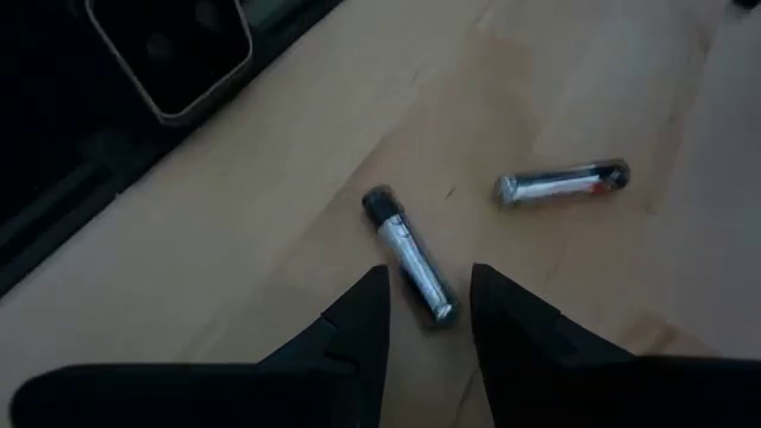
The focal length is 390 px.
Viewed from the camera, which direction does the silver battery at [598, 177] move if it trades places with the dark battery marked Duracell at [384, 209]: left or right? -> left
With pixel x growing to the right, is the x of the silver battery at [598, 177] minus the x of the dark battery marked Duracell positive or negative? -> positive
